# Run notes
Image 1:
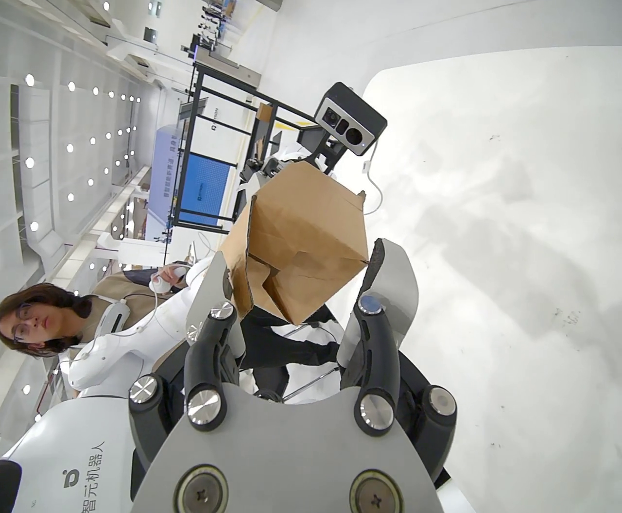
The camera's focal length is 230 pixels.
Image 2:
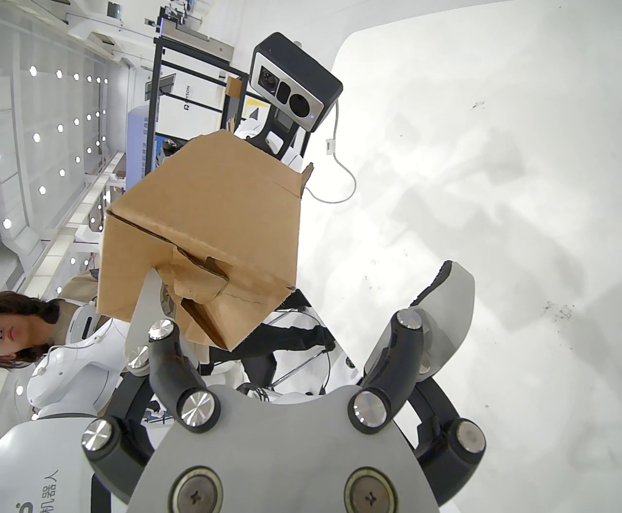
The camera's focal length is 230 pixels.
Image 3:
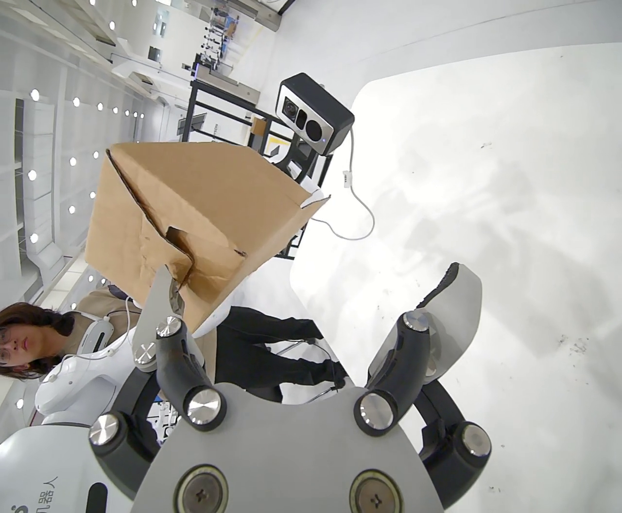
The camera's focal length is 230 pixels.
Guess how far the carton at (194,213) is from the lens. 0.12 meters from the camera.
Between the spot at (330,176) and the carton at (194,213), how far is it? They're about 0.58 meters apart.
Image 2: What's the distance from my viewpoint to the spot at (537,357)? Close to 0.23 meters.
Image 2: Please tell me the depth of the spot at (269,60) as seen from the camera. Depth: 0.16 meters.
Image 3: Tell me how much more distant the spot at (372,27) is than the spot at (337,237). 0.90 meters, approximately.
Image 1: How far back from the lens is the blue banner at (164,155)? The depth is 4.94 meters.
